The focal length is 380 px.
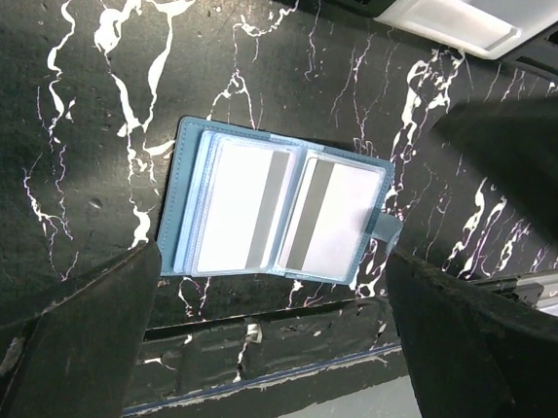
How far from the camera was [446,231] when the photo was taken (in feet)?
1.292

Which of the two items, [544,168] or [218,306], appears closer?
[544,168]

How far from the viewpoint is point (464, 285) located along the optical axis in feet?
0.326

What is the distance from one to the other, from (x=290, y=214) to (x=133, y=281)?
0.155 m

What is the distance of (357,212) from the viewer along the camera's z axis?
282 millimetres

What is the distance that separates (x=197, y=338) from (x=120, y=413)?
0.590ft

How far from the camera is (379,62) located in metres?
0.267

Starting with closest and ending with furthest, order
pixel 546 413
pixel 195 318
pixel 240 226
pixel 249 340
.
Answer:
pixel 546 413, pixel 240 226, pixel 195 318, pixel 249 340

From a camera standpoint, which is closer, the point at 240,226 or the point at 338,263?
the point at 240,226

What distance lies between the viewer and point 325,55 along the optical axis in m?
0.244

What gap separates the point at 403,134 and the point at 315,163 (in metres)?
0.094

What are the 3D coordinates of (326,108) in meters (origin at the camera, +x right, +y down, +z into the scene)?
(0.033, -0.069, 0.261)

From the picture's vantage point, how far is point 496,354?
74 mm

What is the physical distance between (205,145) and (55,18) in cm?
9.3

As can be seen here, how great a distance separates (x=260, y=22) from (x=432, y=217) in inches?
9.93

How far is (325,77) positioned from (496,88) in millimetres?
190

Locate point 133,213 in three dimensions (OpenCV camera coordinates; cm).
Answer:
(-8.5, 0.3, 22.3)

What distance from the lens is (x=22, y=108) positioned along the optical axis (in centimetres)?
17.6

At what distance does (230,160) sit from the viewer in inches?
8.98

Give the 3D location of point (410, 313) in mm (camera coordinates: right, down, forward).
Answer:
(41, 33, 121)

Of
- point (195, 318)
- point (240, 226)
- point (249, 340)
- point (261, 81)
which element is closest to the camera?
point (261, 81)

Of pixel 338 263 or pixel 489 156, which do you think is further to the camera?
pixel 338 263

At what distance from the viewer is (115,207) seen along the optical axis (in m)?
0.217
